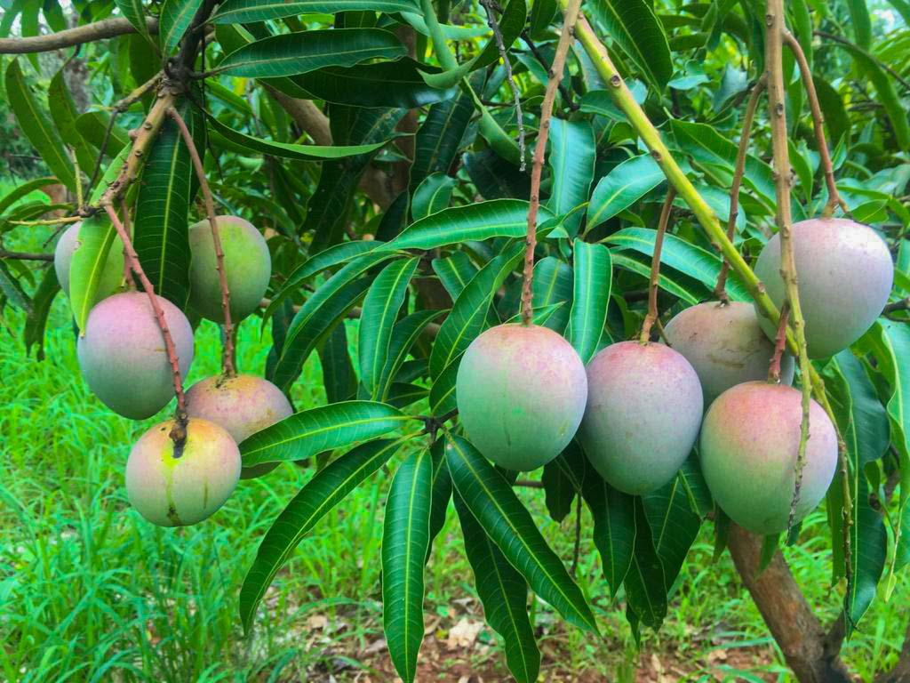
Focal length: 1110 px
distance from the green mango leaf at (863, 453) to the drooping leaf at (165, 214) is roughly 23.7 inches
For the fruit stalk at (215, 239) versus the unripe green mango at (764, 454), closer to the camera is the unripe green mango.
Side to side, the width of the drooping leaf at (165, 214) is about 1.6 inches.
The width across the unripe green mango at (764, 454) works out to 3.7 inches.
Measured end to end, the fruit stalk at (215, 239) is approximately 8.0 inches.
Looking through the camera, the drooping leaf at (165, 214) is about 34.3 inches away.
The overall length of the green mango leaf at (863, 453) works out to 9.2 inches.
